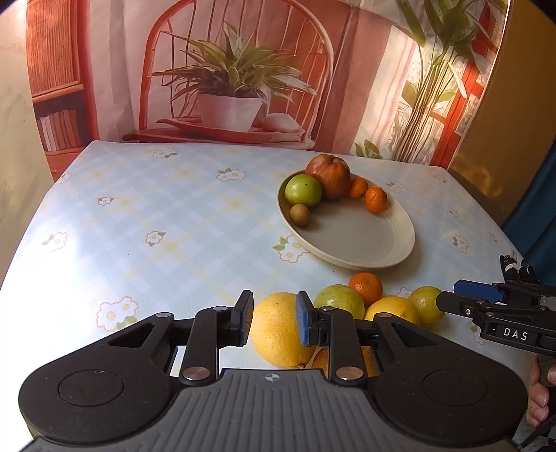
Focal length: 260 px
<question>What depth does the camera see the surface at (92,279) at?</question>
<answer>Approximately 23 centimetres</answer>
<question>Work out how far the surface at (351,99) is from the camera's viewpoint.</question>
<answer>Approximately 55 centimetres</answer>
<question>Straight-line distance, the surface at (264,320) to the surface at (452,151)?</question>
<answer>Approximately 84 centimetres</answer>
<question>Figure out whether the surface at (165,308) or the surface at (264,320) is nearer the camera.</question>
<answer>The surface at (264,320)</answer>
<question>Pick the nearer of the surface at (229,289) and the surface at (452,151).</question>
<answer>The surface at (229,289)</answer>
